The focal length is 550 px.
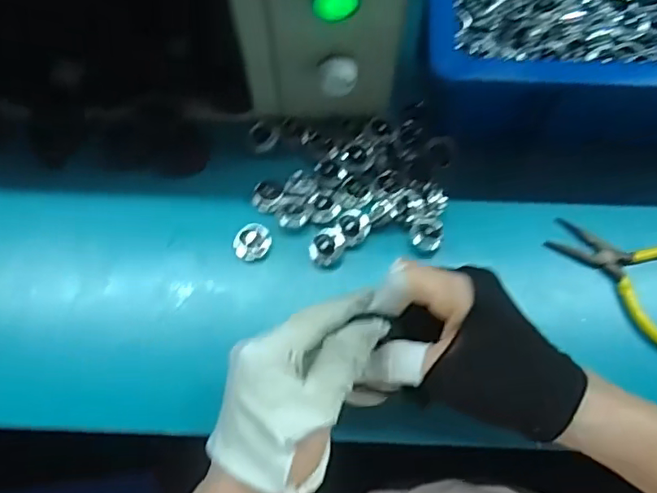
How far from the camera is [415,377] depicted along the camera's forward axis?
307 millimetres

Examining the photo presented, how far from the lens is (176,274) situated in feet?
1.350

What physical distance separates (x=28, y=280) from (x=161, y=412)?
0.487 ft

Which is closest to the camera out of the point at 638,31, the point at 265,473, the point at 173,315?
the point at 265,473

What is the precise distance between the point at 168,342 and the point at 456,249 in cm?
22.3

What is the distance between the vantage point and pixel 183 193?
439mm

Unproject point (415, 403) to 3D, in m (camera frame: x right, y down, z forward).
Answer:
(0.053, 0.095, 0.335)

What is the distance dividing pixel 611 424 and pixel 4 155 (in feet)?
1.536

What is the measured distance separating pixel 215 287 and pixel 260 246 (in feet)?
0.147

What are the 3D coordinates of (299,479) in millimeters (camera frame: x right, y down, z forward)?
(-15, 121, 288)

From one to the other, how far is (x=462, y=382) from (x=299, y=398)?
10.1 centimetres

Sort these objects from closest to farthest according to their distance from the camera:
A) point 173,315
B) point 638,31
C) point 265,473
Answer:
point 265,473, point 173,315, point 638,31

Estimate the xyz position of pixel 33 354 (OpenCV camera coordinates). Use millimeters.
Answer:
(-215, 79, 404)

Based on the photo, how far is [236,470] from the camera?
0.280 meters

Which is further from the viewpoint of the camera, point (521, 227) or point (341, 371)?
point (521, 227)

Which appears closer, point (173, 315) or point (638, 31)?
point (173, 315)

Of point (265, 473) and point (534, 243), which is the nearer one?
point (265, 473)

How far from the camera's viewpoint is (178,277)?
41.0 cm

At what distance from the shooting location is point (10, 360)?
1.331 ft

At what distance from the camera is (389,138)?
0.435m

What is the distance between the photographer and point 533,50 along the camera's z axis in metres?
0.431

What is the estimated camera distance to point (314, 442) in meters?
0.299

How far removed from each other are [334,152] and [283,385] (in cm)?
20.9
